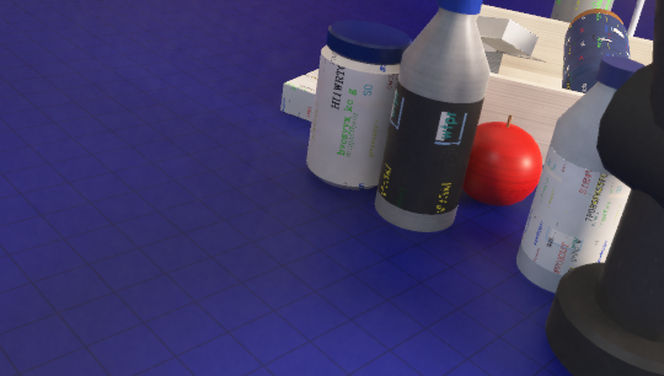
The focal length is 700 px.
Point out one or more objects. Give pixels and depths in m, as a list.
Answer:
- bottle (576, 188): 0.429 m
- jar (354, 102): 0.512 m

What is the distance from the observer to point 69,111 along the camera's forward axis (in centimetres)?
60.9

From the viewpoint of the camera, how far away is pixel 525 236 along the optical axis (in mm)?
476

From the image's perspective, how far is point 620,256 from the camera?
37.6 cm

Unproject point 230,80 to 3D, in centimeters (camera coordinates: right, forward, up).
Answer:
(-10.4, 72.3, 11.1)

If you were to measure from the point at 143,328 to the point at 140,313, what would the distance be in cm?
1.2

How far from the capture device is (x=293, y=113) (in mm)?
665

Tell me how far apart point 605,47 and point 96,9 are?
1.968ft

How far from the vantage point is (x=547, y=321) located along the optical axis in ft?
1.379

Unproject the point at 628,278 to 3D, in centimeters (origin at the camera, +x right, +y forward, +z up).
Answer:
(16.2, 37.1, -5.0)

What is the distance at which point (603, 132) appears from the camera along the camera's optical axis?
1.216 feet

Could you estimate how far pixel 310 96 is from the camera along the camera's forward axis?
648 millimetres

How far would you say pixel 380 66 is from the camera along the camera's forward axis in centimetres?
50.3

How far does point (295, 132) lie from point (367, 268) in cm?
20.9
